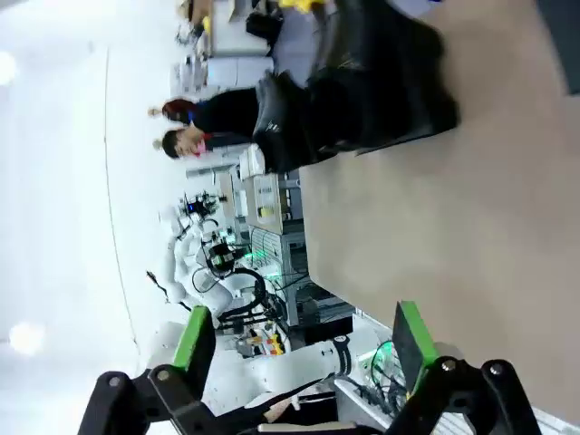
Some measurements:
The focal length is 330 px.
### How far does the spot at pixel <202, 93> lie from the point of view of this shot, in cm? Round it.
It's about 439 centimeters away.

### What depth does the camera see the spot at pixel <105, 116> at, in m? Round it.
Around 3.99 meters.

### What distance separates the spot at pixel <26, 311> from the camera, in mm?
The depth is 3541 millimeters.

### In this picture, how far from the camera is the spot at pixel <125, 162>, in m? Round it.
4.26 meters or so.

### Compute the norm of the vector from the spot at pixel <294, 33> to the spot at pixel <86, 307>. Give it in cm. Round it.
They're about 462 centimeters apart.

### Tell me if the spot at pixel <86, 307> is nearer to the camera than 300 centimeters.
No.

